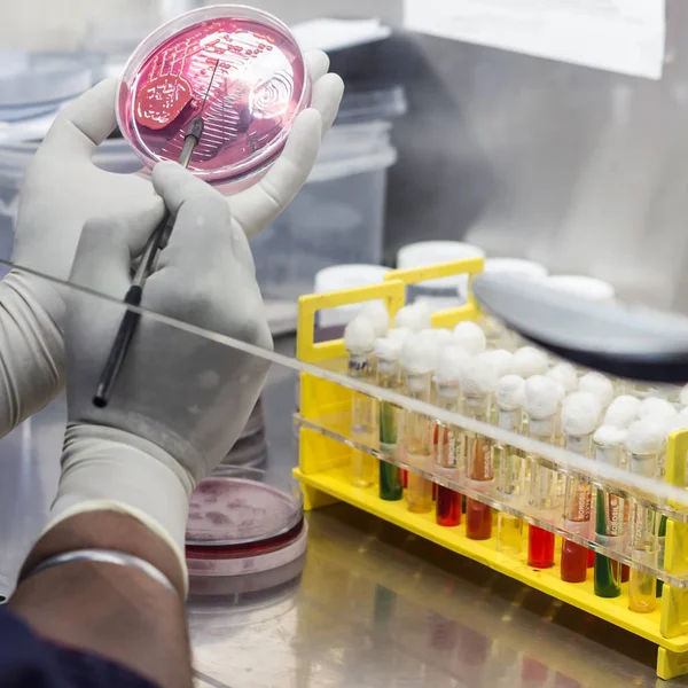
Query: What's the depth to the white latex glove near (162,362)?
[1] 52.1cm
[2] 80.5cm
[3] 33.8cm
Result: 2
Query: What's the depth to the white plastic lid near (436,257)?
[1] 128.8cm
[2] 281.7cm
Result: 1
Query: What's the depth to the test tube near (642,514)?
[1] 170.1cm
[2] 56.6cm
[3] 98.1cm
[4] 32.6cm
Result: 3
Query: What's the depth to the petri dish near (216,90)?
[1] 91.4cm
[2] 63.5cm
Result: 1
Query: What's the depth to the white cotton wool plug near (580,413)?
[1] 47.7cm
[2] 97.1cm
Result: 2
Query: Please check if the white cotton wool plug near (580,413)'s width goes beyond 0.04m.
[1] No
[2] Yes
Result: 1
